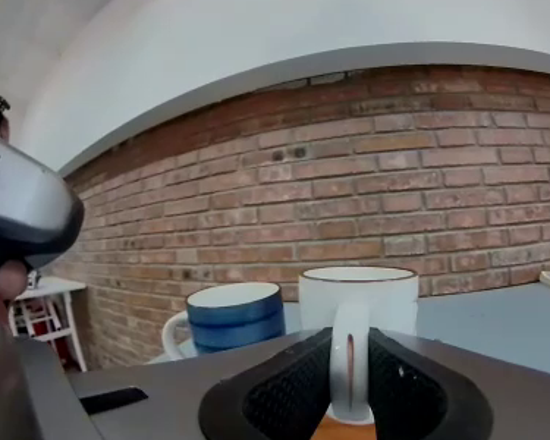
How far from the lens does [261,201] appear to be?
69.2 cm

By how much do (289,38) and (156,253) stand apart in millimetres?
870

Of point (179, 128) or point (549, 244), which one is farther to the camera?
point (179, 128)

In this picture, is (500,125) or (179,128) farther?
(179,128)

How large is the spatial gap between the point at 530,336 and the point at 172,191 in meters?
1.086

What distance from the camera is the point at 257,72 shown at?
59.5cm

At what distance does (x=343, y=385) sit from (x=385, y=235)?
0.510m

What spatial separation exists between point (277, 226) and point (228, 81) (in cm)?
46.2

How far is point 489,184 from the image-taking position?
0.404 m

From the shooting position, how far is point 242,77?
61.7cm

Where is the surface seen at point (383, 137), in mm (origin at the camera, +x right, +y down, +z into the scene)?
(286, -235, 541)

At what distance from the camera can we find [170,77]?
737 millimetres

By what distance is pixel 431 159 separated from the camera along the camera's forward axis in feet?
1.573

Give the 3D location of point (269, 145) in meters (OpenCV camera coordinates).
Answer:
(-0.025, -0.228, 0.692)

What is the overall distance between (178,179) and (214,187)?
186 mm

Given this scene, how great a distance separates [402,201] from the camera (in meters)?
0.512

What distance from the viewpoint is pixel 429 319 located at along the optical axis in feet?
1.191

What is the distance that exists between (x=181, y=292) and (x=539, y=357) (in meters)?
0.988

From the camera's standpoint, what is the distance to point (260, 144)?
70.6 cm

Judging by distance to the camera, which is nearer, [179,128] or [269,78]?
[269,78]

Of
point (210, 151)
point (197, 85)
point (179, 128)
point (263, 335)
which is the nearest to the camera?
point (263, 335)

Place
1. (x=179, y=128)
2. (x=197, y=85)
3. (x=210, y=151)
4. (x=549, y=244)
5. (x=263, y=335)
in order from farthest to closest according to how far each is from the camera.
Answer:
(x=179, y=128) → (x=210, y=151) → (x=197, y=85) → (x=549, y=244) → (x=263, y=335)

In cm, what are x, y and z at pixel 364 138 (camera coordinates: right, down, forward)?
(23.8, -23.2, 56.4)
